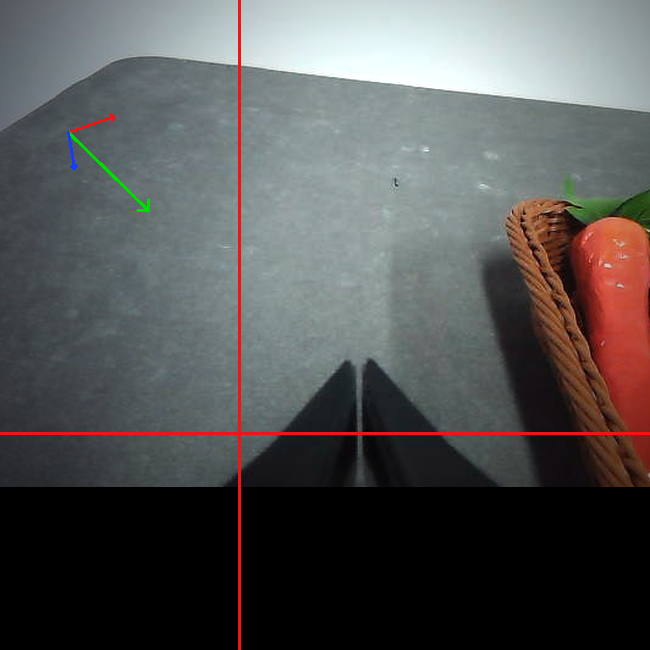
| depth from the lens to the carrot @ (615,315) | 265 mm |
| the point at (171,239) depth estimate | 386 mm |
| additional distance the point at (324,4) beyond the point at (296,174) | 196 mm |
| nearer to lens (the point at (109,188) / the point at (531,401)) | the point at (531,401) |
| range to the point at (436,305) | 344 mm |
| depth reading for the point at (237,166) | 488 mm |
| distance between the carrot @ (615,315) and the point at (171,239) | 277 mm |
